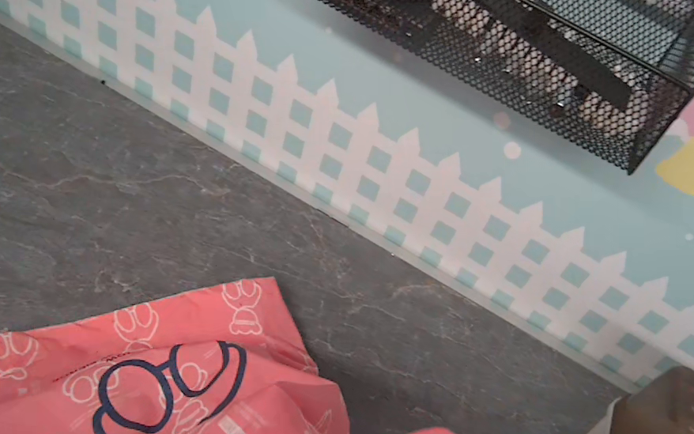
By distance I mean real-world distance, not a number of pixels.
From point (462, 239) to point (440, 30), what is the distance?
36.3 cm

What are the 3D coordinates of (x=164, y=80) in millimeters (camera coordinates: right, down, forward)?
(-250, -178, 822)

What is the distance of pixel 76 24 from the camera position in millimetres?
839

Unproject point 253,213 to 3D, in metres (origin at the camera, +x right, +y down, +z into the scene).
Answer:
(-0.118, -0.002, 0.738)

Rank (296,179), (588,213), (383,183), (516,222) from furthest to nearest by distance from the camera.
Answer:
(296,179), (383,183), (516,222), (588,213)

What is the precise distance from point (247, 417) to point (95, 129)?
0.472m

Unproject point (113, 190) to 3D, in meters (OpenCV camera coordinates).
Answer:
(-0.276, -0.027, 0.704)

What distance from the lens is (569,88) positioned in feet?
1.384

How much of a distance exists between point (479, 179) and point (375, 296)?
19.8cm

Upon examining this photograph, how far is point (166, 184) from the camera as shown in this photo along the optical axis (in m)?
0.733

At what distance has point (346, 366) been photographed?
61.2 centimetres

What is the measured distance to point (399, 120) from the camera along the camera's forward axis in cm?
69.0

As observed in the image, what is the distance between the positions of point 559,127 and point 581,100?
0.094 ft

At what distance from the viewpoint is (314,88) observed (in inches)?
28.38

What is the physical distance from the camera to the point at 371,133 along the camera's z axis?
2.353ft

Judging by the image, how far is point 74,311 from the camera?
1.912 feet

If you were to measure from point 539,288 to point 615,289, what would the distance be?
104 mm

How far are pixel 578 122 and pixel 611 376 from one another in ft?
1.508

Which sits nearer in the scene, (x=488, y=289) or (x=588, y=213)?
(x=588, y=213)

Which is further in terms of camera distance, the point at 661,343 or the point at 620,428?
the point at 661,343

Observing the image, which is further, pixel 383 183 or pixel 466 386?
pixel 383 183

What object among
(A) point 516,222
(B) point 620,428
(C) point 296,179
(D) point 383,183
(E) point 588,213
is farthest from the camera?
(C) point 296,179

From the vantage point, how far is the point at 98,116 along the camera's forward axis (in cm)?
78.5
